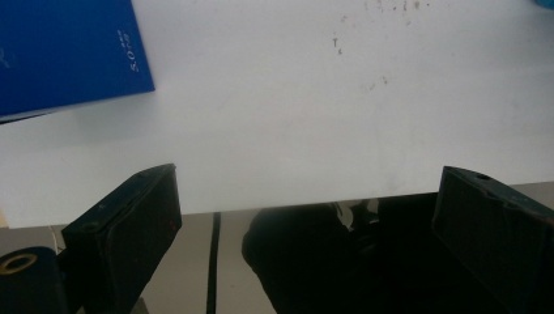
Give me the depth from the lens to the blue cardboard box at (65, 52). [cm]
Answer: 18 centimeters
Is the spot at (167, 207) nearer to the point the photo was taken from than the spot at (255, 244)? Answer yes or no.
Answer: Yes
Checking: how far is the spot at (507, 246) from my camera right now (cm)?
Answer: 7 centimeters
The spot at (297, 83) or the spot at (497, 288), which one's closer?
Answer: The spot at (497, 288)
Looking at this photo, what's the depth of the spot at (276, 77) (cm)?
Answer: 27 centimeters
